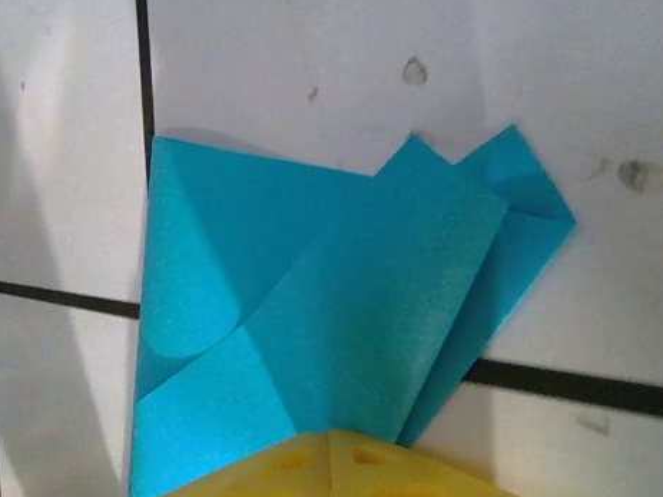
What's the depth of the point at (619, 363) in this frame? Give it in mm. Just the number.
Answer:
67
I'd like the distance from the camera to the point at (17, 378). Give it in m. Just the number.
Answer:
0.169
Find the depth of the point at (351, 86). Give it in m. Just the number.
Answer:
0.086
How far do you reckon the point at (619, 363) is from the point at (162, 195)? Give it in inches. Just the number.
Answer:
3.2
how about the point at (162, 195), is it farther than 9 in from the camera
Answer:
No
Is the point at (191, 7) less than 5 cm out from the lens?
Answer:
No
